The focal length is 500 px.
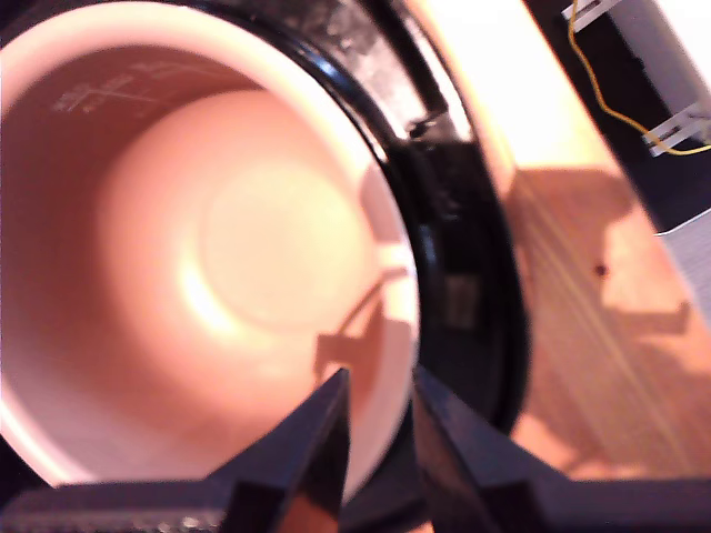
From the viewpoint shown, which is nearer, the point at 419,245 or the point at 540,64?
the point at 419,245

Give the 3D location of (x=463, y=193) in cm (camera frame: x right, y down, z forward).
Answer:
(3.0, -2.1, 14.6)

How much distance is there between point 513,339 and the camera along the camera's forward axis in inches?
5.99

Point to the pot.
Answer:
(168,257)

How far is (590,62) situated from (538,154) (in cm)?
49.5

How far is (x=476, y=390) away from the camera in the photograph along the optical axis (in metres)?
0.159

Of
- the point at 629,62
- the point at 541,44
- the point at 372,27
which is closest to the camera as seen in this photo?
the point at 372,27

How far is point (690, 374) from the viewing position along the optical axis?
29.4 centimetres

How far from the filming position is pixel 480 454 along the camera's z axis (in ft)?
0.281

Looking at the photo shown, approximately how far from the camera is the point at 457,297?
0.153 metres

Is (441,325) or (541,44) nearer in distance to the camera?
(441,325)

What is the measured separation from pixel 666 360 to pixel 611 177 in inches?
4.42

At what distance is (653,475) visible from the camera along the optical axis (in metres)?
0.309

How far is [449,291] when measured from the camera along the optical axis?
0.502ft

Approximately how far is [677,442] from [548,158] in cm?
18.8

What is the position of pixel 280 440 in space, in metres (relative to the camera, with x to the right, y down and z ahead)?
(-0.015, 0.033, 0.093)

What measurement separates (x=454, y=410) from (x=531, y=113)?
0.722 feet

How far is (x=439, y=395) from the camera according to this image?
0.111 m
